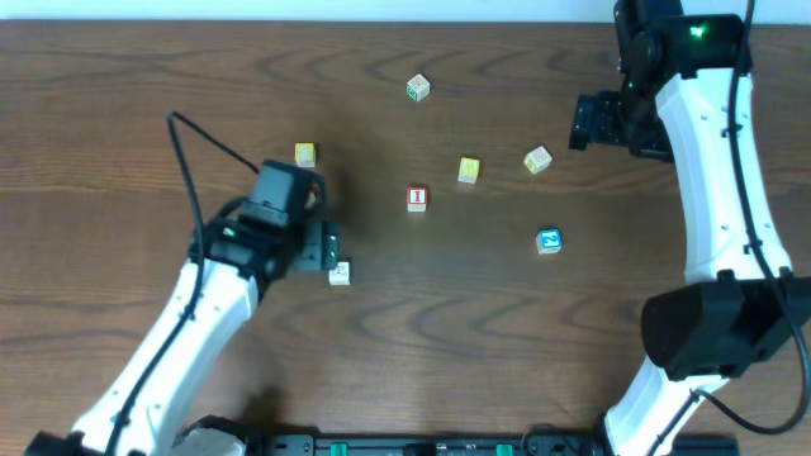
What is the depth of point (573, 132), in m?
0.706
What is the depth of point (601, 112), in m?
0.678
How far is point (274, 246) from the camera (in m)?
0.555
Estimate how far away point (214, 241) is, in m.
0.533
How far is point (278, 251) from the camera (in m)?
0.549
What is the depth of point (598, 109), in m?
0.680
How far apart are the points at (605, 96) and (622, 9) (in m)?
0.110
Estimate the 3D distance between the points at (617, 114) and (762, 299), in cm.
25.1
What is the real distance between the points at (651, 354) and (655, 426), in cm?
12.5
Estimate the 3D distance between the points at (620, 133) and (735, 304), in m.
0.280
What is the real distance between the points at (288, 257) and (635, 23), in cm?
42.5
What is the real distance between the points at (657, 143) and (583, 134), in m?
0.085
